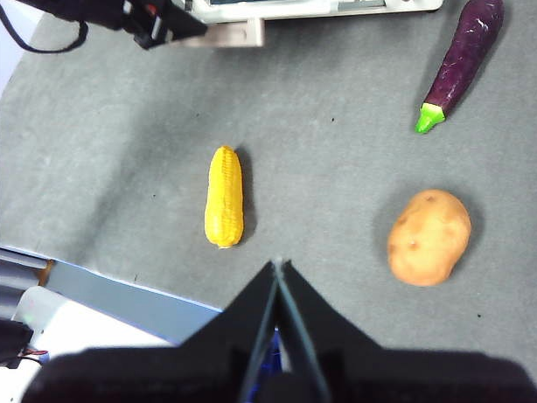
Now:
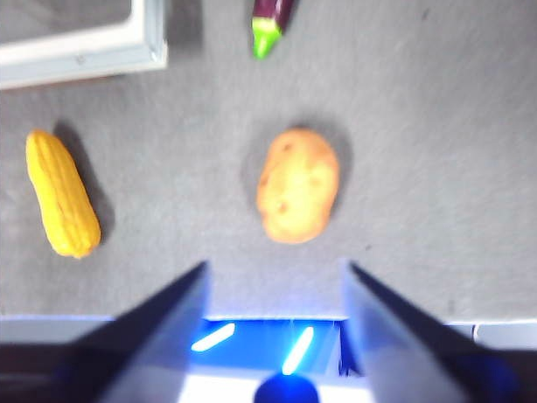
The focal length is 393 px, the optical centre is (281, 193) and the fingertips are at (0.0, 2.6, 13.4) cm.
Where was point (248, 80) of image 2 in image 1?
[403, 148]
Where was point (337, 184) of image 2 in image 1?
[465, 246]
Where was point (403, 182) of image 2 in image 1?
[528, 264]
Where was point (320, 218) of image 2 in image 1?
[445, 267]
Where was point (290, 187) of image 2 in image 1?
[426, 230]
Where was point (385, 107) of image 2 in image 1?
[524, 196]
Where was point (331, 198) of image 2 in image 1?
[458, 253]
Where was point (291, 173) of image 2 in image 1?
[430, 219]
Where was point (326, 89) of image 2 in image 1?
[472, 169]
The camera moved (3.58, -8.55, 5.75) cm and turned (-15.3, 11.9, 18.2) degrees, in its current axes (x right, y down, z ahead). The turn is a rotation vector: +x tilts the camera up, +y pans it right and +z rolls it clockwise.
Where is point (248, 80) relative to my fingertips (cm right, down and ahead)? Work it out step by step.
Same point in image 1: (403, 148)
Lens distortion: small
With the camera's turn undone = (403, 148) rotated by (15.3, -11.9, -18.2) degrees = (287, 15)
Disparity in y = 15 - 80 = -65 px
Pixels from centre = 15 - 193 = -178 px
Depth = (focal length * move down - pixels from centre * move ahead) / disparity = (393 * (-8.55) - (-178) * 5.75) / (-65) = (-3360.15 - (-1023.5)) / (-65) = -2336.65 / (-65) = 35.9 cm
Right of the camera = (x - centre x) * depth / focal length = (248 - 281) * 35.9 / 393 = -3.0 cm
Down from the camera = (y - centre y) * depth / focal length = (80 - 193) * 35.9 / 393 = -10.3 cm
Offset = (right, down, depth) - fingertips = (-3.0, -10.3, 35.9) - (0.0, 2.6, 13.4) = (-3.0, -12.9, 22.5) cm
Would the fingertips close on that exact spot? no
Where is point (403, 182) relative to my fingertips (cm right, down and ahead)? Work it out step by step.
Same point in image 1: (528, 264)
Lens distortion: small
With the camera's turn undone = (528, 264) rotated by (15.3, -11.9, -18.2) degrees = (422, 96)
Disparity in y = 96 - 182 = -86 px
Pixels from centre = 96 - 193 = -97 px
Depth = (focal length * move down - pixels from centre * move ahead) / disparity = (393 * (-8.55) - (-97) * 5.75) / (-86) = (-3360.15 - (-557.75)) / (-86) = -2802.4 / (-86) = 32.6 cm
Right of the camera = (x - centre x) * depth / focal length = (403 - 281) * 32.6 / 393 = 10.1 cm
Down from the camera = (y - centre y) * depth / focal length = (182 - 193) * 32.6 / 393 = -0.9 cm
Offset = (right, down, depth) - fingertips = (10.1, -0.9, 32.6) - (0.0, 2.6, 13.4) = (10.1, -3.5, 19.2) cm
Would the fingertips close on that exact spot? no
